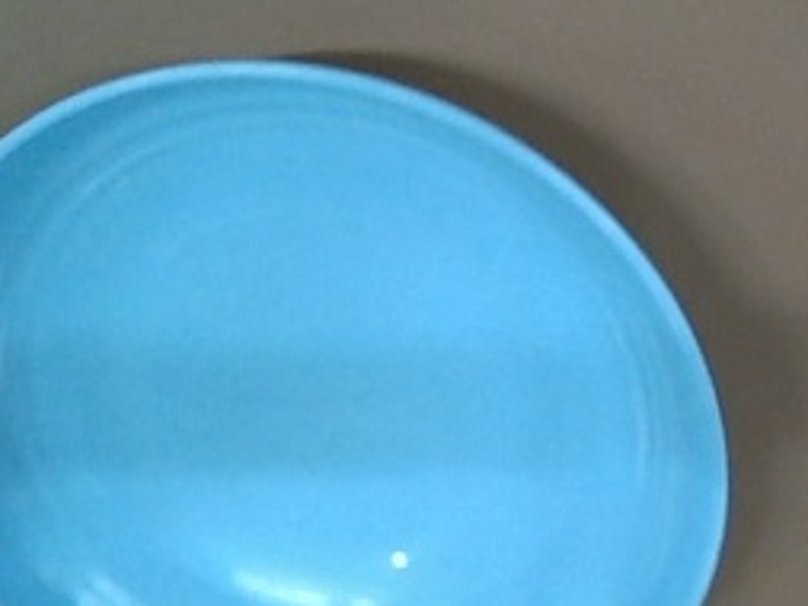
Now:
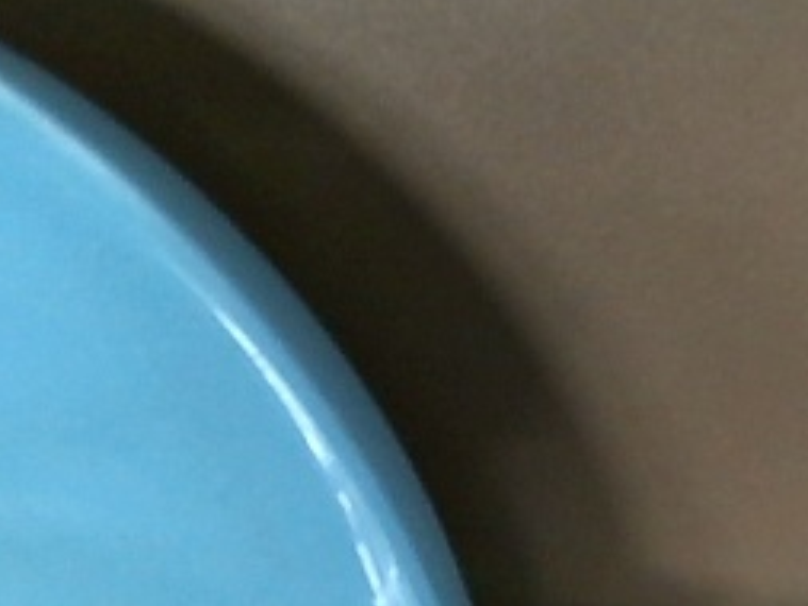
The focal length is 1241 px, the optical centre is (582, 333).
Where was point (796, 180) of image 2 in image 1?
out of view
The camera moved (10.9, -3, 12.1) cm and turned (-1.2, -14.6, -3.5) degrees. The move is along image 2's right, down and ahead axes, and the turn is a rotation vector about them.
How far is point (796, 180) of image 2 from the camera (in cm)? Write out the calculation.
In image 1: out of view, so can't triangulate
Depth by eye ≈ 12.2 cm
